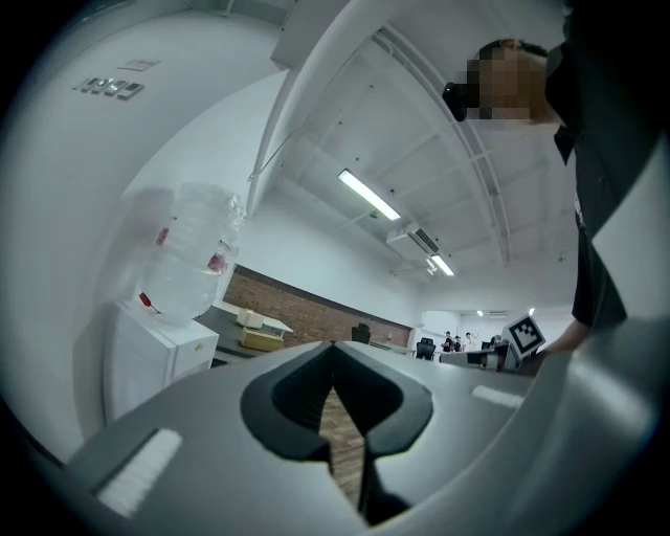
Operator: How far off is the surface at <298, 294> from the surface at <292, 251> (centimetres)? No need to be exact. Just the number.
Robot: 83
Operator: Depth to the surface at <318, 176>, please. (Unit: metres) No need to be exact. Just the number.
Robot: 2.57
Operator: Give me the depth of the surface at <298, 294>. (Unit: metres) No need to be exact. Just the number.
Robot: 2.99
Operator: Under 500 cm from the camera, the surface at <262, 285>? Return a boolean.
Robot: true
